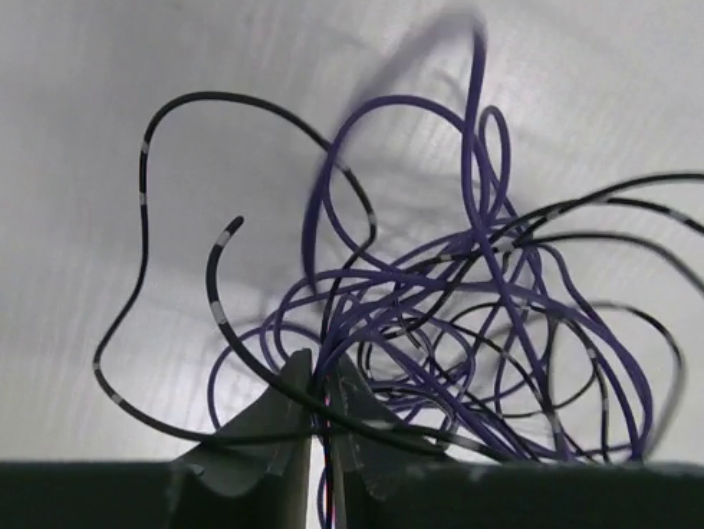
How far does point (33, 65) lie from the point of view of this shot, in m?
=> 0.131 m.
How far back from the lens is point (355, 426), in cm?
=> 9.3 cm.
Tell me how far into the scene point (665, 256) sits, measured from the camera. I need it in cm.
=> 18.2 cm.
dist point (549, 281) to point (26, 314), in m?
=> 0.157 m.
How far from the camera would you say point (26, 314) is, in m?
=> 0.159 m.
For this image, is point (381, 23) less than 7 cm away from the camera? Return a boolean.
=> False
